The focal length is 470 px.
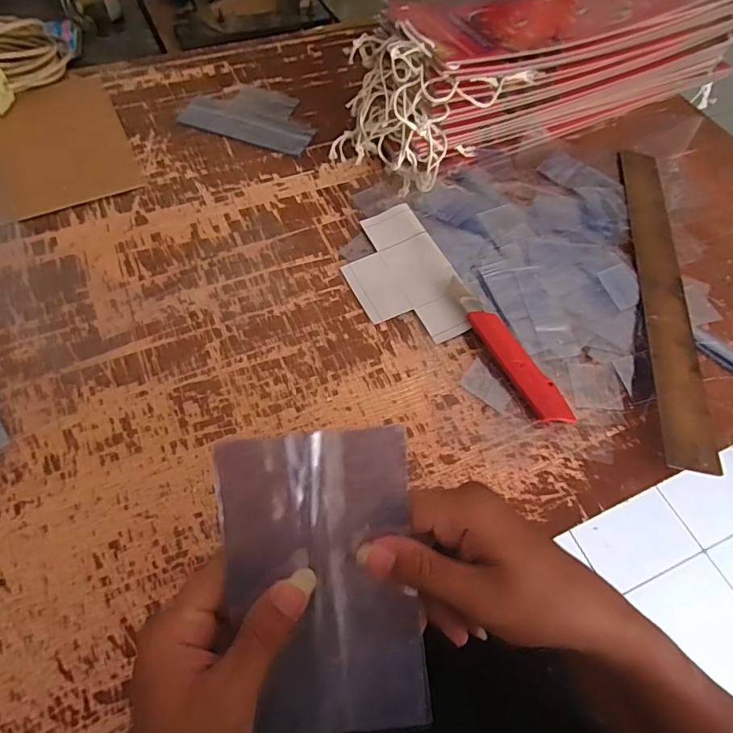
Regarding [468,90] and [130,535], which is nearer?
[130,535]

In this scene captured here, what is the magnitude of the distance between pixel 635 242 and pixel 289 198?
1.294 feet

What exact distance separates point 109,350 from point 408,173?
386mm

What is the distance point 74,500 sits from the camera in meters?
0.367

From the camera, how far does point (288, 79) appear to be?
65.7cm

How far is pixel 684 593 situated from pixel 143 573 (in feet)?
4.797

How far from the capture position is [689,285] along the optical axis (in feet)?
1.670

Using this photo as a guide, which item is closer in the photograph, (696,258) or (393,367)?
(393,367)

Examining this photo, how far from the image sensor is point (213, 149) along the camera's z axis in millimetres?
572

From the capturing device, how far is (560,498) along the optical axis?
0.403m

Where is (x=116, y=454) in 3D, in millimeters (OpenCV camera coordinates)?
(-210, 74, 386)

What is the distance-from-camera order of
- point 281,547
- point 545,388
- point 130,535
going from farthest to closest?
1. point 545,388
2. point 130,535
3. point 281,547

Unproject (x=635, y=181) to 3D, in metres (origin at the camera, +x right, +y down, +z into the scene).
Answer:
(0.332, -0.229, 0.591)

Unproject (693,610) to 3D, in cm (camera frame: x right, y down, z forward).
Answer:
(87.2, 65.3, 128.2)

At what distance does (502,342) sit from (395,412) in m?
0.122

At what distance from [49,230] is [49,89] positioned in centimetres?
24.8

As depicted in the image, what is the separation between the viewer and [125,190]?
1.731 ft

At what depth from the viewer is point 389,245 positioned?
50.9cm

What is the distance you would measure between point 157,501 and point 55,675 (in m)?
0.126

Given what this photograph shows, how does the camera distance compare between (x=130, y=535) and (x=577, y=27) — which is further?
(x=577, y=27)

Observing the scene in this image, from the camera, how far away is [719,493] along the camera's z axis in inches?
54.68

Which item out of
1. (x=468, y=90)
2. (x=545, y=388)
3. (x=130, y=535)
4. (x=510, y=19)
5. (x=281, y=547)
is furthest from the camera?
(x=510, y=19)

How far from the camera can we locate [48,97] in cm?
58.8
